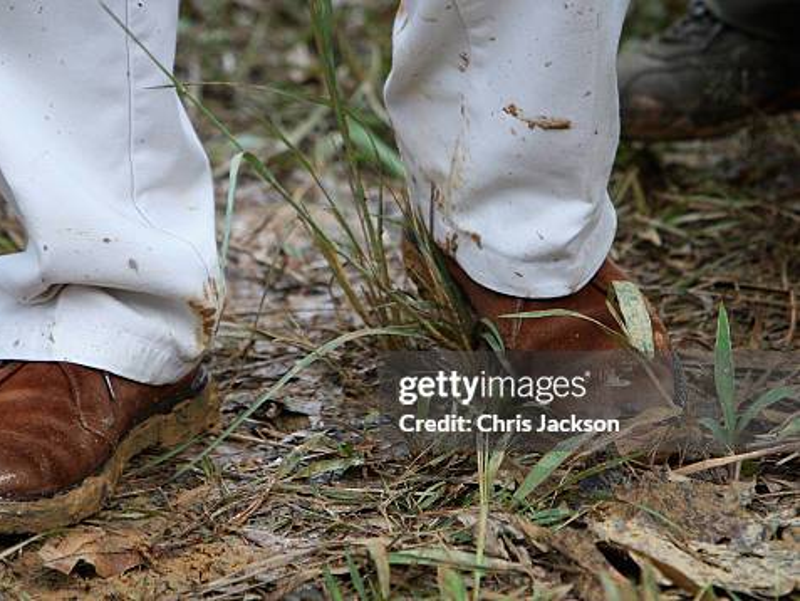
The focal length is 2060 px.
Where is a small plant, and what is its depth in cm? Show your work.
Position in the image: (728, 391)
Opposite edges: (722, 304), (737, 449)
Size in pixels = sqrt((737 - 722)**2 + (449 - 304)**2) = 146 px
Actual size ~ 11.9 cm
Depth = focal length * actual size / size in pixels = 2060 * 11.9 / 146 = 167.9 cm
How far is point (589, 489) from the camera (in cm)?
164.6
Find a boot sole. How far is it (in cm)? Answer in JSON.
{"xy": [71, 499], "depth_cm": 166.7}
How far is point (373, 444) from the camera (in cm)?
178.7
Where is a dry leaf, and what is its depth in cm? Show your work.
Position in the image: (96, 551)
Opposite edges: (39, 554), (146, 546)
Size in pixels = sqrt((146 - 39)**2 + (554 - 546)**2) = 107 px
Actual size ~ 8.6 cm
Depth = focal length * actual size / size in pixels = 2060 * 8.6 / 107 = 165.6 cm
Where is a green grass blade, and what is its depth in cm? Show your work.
Position in the image: (725, 371)
Opposite edges: (720, 304), (733, 440)
Size in pixels = sqrt((733 - 720)**2 + (440 - 304)**2) = 137 px
Actual size ~ 11.3 cm
Depth = focal length * actual size / size in pixels = 2060 * 11.3 / 137 = 169.9 cm
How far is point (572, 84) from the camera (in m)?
1.621
